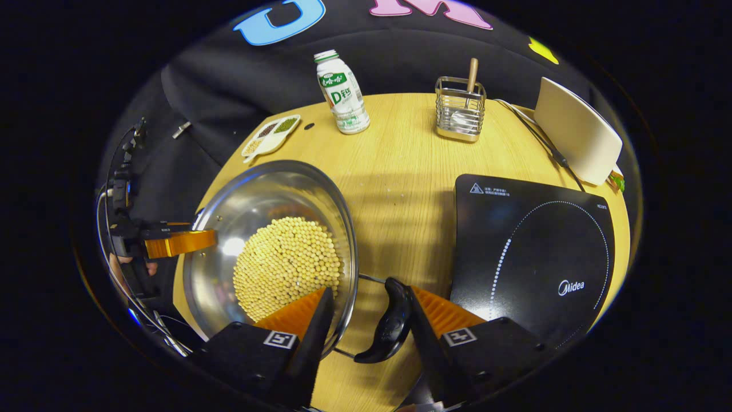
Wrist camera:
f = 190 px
Where in the image do you see the pot, and how far from the camera (in centimetres)?
(268, 189), 21 centimeters

